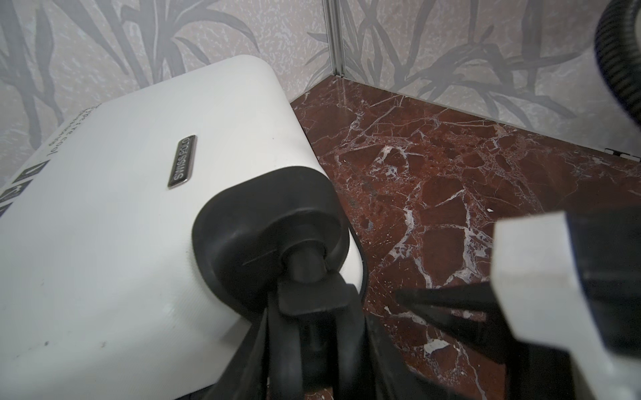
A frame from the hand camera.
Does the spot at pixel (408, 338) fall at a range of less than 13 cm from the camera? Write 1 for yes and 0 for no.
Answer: 0
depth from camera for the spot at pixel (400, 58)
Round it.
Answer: The camera is 59 cm from the spot at pixel (400, 58).
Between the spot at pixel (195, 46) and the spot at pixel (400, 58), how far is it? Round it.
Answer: I get 49 cm.
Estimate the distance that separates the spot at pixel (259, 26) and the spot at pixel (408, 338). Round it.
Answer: ~66 cm
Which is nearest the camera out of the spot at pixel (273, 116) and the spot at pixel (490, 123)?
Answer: It's the spot at pixel (273, 116).
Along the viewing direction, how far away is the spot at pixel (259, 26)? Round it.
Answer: Close to 54 cm.
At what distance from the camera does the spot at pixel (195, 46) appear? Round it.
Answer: I'd estimate 47 cm.
